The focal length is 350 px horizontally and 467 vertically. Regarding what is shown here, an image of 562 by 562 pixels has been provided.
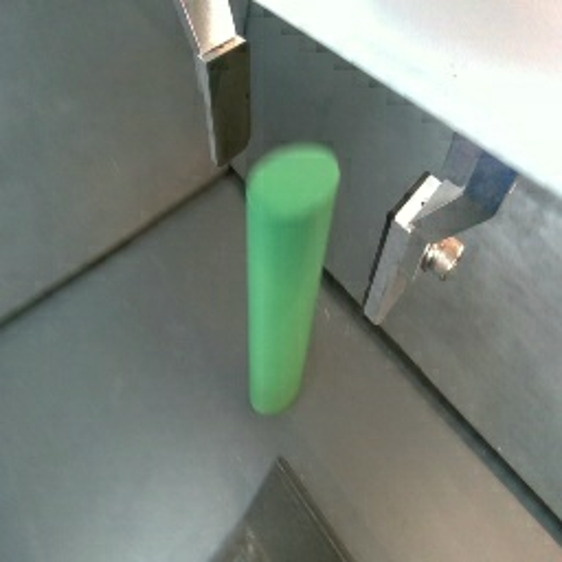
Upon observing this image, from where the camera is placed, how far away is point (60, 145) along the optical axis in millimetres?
281

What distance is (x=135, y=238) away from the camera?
1.056ft

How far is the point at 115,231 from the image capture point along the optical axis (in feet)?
1.017

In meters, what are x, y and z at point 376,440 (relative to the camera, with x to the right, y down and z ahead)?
(0.073, 0.085, 0.246)

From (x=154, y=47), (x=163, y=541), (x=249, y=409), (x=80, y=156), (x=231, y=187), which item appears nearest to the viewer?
(x=163, y=541)

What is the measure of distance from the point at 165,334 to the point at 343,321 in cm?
14.7

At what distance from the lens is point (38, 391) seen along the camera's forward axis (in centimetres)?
25.0

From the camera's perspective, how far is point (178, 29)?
1.061ft

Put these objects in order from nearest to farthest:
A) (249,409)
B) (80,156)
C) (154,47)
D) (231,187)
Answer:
(249,409), (80,156), (154,47), (231,187)

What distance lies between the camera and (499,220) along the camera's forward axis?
9.53 inches

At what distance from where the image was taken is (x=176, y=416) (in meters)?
0.247

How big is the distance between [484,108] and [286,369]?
162mm

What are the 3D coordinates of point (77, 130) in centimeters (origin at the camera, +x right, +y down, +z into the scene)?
(-16.5, -9.7, 28.7)

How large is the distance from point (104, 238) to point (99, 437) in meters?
0.134

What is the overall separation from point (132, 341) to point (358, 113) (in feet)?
0.776

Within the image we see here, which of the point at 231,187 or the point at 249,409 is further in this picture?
the point at 231,187

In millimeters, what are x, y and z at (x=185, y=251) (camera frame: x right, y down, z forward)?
(-82, -22, 318)

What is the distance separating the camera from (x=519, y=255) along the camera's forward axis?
23.5cm

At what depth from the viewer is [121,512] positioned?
0.216m

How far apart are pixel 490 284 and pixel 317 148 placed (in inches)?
6.49

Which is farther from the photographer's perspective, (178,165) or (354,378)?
(178,165)

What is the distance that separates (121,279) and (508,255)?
30.3 centimetres

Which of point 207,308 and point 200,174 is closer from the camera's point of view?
point 207,308
